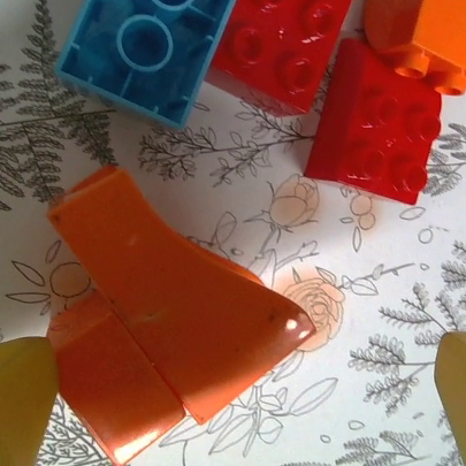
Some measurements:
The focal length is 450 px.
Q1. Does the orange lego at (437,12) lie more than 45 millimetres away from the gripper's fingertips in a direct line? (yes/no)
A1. Yes.

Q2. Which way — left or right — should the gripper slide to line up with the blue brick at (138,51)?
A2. Left.

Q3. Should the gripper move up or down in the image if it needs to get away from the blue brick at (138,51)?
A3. Down.

